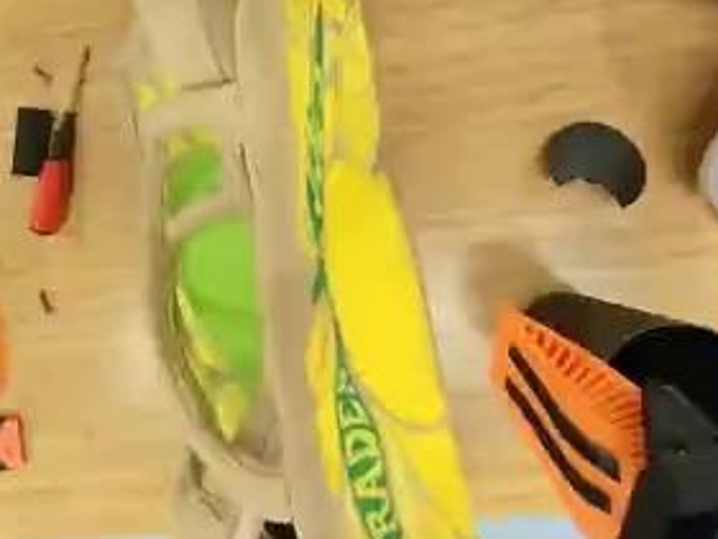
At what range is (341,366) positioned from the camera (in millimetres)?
311

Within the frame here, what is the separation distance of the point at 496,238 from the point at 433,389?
17.4 centimetres

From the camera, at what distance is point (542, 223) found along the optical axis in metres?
0.53

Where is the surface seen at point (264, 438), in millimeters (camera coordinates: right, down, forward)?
(-41, 70, 265)

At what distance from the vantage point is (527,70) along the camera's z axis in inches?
20.37

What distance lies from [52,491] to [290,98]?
0.47 meters

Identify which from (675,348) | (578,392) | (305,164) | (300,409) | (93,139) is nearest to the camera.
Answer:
(578,392)

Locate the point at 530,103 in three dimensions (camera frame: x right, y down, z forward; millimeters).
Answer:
(136, -136, 521)

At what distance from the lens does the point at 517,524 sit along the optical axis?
1315 mm

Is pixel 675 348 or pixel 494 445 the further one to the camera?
pixel 494 445

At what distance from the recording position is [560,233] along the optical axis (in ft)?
1.76

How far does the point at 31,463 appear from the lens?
1.750ft

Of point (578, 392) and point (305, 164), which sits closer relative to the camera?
point (578, 392)

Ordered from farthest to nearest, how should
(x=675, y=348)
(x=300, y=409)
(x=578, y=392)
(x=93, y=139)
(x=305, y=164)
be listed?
(x=93, y=139)
(x=675, y=348)
(x=305, y=164)
(x=300, y=409)
(x=578, y=392)

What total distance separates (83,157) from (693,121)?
0.51 m

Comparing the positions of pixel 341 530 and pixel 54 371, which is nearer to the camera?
pixel 341 530

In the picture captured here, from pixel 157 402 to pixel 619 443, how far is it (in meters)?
0.46

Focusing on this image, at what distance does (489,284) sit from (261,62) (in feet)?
1.19

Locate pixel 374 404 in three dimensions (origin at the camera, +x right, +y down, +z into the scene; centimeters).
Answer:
(0.5, 6.9, 33.3)

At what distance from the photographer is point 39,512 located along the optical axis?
1.769 ft

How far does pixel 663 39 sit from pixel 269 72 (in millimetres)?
423

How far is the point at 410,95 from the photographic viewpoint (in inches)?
20.24

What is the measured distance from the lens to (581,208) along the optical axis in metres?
0.53
